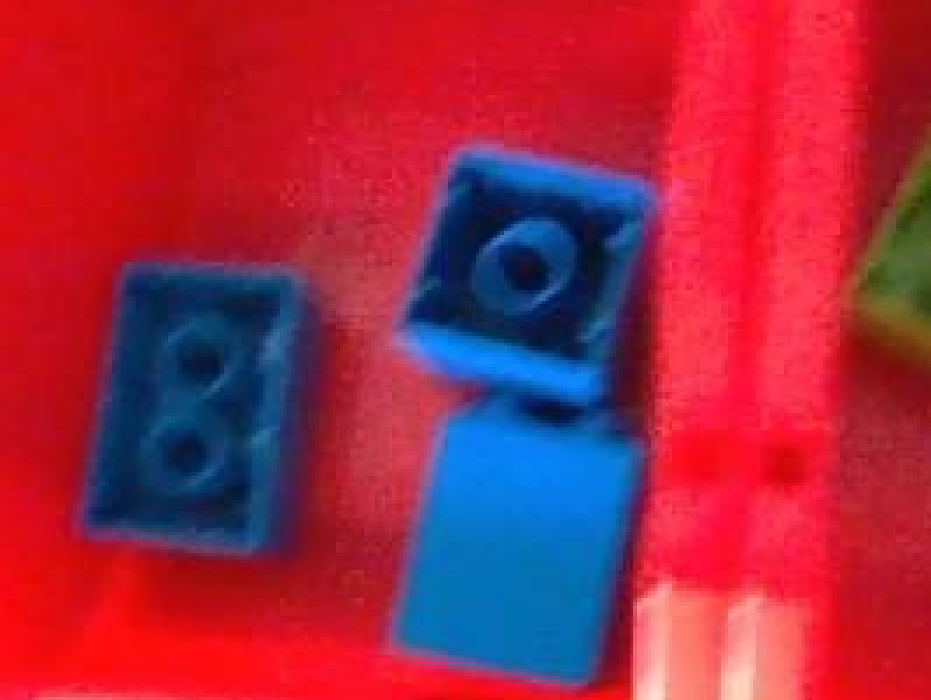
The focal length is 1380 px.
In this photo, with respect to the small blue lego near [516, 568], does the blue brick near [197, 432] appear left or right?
left
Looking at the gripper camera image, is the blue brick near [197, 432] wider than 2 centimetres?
Yes.
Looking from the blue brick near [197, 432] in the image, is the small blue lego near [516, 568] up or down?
down
